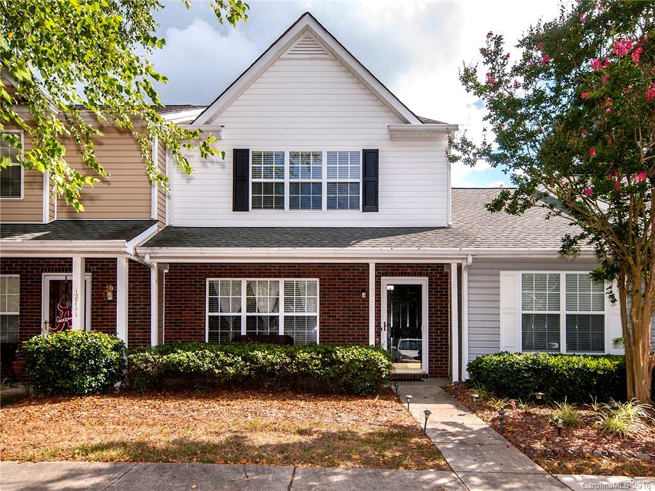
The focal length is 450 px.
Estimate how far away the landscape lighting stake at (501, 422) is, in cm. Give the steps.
Edge pixels: (501, 408), (501, 433)
Physical size ≈ 32.4 cm
Size in the image = 433 - 408 = 25 px
Distance = focal length × physical size / size in the image = 450 × 32.4 / 25 = 583.2 cm
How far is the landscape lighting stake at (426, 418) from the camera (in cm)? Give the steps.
Edge pixels: (426, 409), (426, 432)
Physical size ≈ 29.9 cm
Size in the image = 432 - 409 = 23 px
Distance = focal length × physical size / size in the image = 450 × 29.9 / 23 = 585.0 cm
